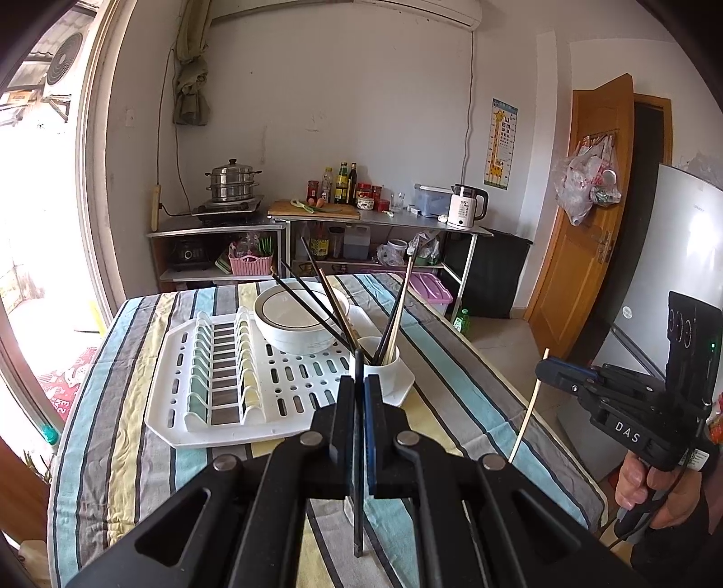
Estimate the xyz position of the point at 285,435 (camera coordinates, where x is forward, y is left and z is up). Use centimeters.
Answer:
(30.6, 8.7, -15.1)

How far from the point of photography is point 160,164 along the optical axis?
102.6 cm

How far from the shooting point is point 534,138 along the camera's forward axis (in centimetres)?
150.6

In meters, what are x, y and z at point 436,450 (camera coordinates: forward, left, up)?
(0.071, -0.023, -0.040)

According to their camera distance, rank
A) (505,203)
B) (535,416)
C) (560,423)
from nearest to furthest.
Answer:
(535,416) < (560,423) < (505,203)

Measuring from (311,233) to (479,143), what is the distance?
1.32 metres

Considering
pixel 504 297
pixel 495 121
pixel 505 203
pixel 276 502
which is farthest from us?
pixel 504 297

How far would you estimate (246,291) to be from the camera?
612 millimetres

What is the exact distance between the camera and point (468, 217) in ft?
4.40

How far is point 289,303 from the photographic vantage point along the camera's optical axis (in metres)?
0.47

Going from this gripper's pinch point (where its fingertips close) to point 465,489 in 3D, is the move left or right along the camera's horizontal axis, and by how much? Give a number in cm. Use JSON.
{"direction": "right", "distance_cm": 3.0}

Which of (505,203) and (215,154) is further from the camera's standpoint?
(505,203)

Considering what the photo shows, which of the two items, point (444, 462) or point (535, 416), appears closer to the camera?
point (444, 462)

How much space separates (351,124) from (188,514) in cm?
179.2

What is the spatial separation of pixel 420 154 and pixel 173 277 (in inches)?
64.45

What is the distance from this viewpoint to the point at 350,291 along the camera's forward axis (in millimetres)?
665

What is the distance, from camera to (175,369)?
372 millimetres

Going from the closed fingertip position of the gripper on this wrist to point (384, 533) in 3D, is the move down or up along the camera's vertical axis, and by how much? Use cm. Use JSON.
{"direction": "down", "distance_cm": 19.4}

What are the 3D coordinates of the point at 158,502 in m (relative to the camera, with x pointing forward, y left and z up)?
(0.195, 0.224, -0.215)

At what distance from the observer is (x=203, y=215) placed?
1.11m

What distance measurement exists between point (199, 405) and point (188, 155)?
1664 millimetres

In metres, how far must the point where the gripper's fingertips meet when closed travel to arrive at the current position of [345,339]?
0.23

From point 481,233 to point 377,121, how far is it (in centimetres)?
91.6

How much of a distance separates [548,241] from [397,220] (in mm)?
1344

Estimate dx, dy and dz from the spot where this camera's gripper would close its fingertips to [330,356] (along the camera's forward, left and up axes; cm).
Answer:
(32.3, 4.3, -3.9)

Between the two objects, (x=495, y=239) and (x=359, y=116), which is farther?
(x=495, y=239)

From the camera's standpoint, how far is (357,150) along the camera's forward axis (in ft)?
4.88
